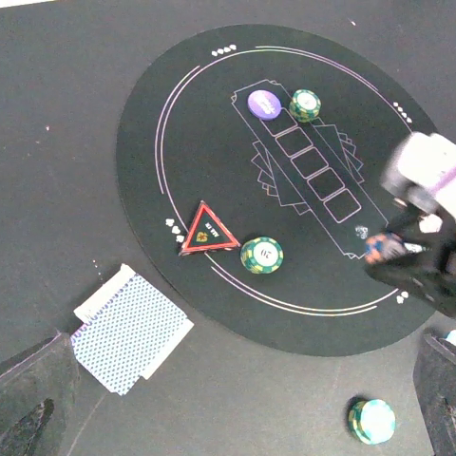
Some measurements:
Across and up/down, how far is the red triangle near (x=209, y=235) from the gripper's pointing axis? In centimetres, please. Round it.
The gripper should go 4 centimetres left and 11 centimetres down.

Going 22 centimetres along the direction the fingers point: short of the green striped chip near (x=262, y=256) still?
Yes

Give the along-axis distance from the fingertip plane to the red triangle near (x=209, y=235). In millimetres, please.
293 millimetres or so.

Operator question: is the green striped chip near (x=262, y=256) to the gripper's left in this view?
No

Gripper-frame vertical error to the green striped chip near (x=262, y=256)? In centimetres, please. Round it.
Move 13 centimetres down.

